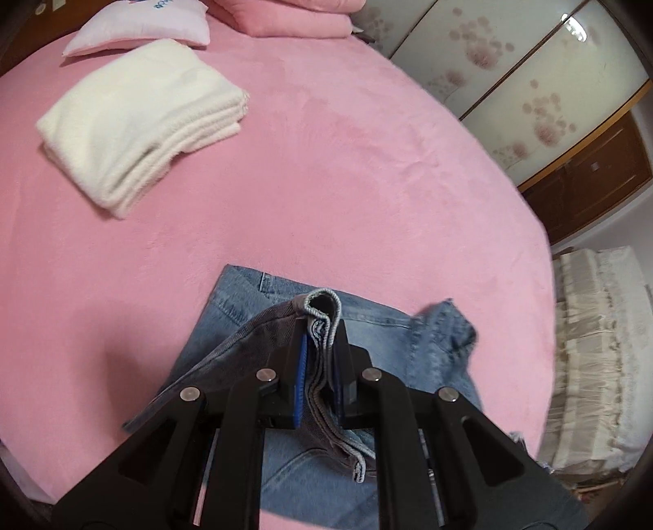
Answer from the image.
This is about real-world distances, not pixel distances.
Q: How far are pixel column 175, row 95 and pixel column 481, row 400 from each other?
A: Roughly 0.817 meters.
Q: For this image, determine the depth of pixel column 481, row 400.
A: Roughly 0.391 meters.
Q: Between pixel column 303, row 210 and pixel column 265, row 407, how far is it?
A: Roughly 0.315 meters.
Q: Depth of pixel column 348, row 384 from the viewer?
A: Roughly 0.074 meters.
